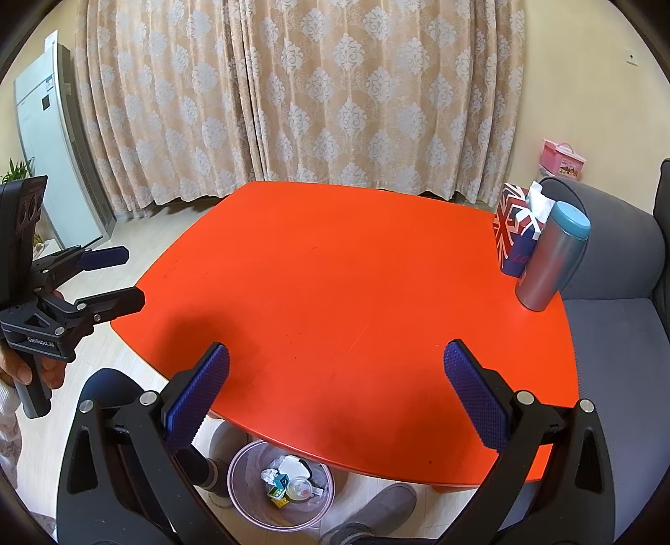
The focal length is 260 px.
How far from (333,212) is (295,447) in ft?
1.376

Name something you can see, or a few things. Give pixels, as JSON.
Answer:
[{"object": "grey sofa", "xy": [620, 319]}, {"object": "clear bin", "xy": [251, 507]}]

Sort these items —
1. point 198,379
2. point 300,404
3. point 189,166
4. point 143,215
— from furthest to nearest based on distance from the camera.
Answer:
point 143,215 → point 189,166 → point 300,404 → point 198,379

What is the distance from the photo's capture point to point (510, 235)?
0.335 m

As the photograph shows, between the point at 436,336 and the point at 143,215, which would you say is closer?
the point at 436,336

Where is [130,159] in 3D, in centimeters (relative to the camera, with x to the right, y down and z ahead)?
(-136.9, -75.7, 119.6)

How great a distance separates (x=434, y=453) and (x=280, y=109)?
53.37 inches

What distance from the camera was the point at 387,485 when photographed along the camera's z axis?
0.488m

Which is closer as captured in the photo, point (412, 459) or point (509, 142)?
point (412, 459)

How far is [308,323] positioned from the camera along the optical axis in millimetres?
321

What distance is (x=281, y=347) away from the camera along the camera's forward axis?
29.6 centimetres

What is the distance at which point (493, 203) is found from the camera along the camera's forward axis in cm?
117.9

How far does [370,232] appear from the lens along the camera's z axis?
45.5cm

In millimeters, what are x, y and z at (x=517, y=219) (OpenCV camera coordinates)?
(276, -80, 312)

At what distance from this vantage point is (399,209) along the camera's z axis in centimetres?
51.0

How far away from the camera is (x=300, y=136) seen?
1.097 metres

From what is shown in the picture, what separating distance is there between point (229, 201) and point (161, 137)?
1.127m

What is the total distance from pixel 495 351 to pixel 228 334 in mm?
344
